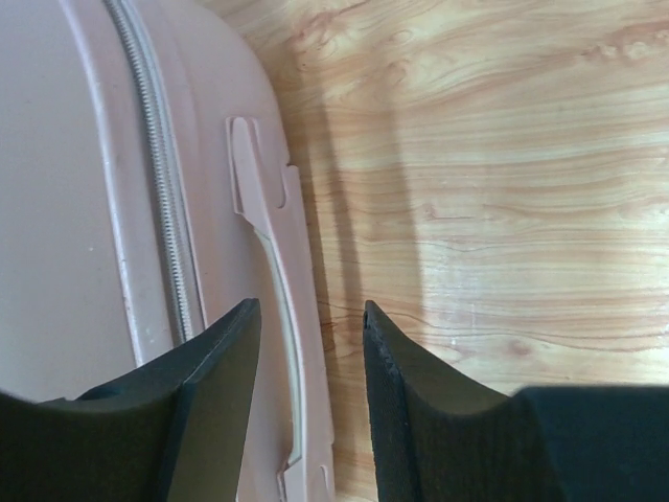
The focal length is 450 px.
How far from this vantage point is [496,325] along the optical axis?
234 millimetres

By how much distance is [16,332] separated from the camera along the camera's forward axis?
0.513 ft

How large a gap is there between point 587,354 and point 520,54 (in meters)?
0.142

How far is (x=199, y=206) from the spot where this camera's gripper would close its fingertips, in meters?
0.070

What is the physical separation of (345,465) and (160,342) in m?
0.183

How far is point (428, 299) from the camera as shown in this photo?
25.2 cm

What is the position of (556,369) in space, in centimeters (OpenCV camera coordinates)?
(10.9, 5.8, 22.2)

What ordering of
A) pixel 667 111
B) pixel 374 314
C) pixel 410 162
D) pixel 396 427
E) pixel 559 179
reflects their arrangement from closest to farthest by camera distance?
pixel 396 427 < pixel 374 314 < pixel 667 111 < pixel 559 179 < pixel 410 162

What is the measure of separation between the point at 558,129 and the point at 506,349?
111 mm

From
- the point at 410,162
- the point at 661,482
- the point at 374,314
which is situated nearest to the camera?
the point at 661,482

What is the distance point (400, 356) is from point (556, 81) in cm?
16.5

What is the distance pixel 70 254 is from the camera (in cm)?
16.4

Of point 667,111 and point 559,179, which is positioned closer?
point 667,111

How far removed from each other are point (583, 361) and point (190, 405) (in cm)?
20.3

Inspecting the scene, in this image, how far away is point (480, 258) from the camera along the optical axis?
23.2 cm

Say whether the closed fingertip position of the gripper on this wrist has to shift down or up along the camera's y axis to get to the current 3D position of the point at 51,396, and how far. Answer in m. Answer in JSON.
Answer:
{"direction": "down", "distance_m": 0.036}

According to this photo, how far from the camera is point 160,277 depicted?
0.183 m

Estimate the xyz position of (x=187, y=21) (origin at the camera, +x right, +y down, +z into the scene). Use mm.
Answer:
(-67, -104, 201)

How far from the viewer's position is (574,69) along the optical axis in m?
0.193

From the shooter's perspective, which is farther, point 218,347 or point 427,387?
point 218,347

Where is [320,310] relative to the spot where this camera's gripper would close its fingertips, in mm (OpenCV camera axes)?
(-1, 20, 146)

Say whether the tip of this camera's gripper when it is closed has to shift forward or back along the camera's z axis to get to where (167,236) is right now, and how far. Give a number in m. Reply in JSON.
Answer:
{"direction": "forward", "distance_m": 0.031}

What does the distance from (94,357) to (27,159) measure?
0.252 feet

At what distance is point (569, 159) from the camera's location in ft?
0.661

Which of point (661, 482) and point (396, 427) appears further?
point (396, 427)

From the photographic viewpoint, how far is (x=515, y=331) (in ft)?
0.751

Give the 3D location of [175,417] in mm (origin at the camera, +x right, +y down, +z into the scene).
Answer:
(-23, 24, 65)
